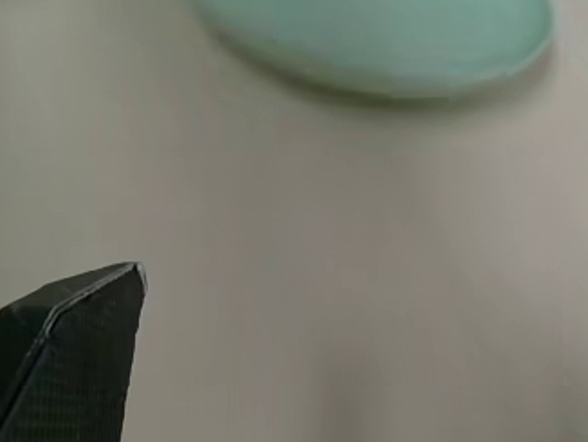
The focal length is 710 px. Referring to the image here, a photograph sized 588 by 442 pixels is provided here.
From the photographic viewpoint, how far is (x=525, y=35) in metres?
0.34

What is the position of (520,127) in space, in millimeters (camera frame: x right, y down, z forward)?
(102, -42, 316)

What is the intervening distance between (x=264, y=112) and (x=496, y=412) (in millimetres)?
150

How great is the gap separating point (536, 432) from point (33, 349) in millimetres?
182

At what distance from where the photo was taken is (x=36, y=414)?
67 millimetres

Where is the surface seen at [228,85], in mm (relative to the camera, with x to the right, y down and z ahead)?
(-27, -57, 302)

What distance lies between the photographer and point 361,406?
0.694 feet

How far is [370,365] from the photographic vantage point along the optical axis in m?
0.22

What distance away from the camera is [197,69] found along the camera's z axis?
30.7cm

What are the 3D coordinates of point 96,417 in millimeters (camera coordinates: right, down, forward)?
(-23, 23, 82)

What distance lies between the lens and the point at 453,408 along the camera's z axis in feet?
0.71

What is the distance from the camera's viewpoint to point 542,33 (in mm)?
340

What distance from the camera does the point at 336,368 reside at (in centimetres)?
21.9

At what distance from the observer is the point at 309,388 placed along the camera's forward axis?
8.38 inches
